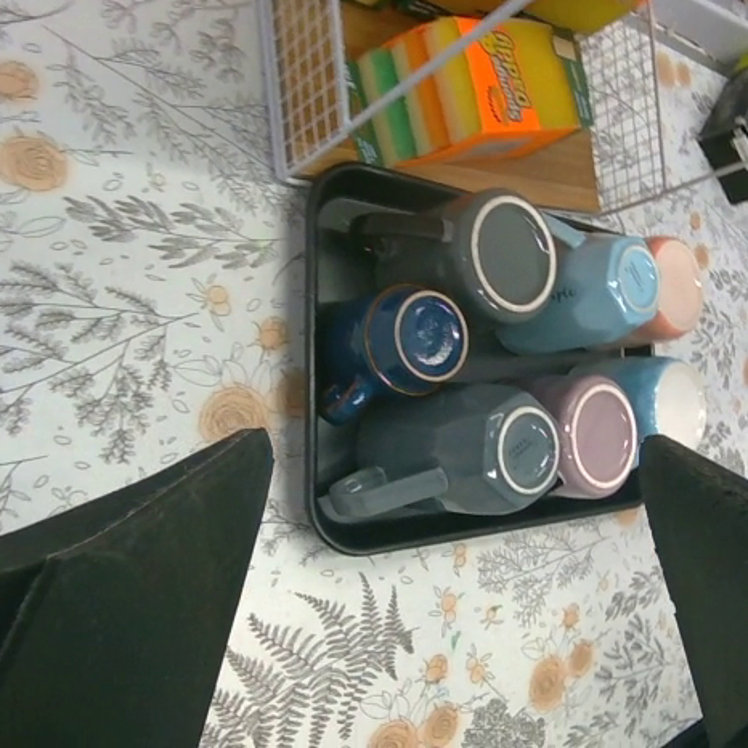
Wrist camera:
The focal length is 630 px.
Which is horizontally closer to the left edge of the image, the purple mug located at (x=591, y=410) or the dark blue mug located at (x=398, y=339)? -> The dark blue mug
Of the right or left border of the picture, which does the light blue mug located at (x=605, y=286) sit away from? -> Left
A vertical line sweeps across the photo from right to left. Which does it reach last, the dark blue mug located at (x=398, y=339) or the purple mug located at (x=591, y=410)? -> The dark blue mug
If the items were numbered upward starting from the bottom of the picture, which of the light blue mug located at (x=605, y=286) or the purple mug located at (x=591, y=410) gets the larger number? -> The light blue mug
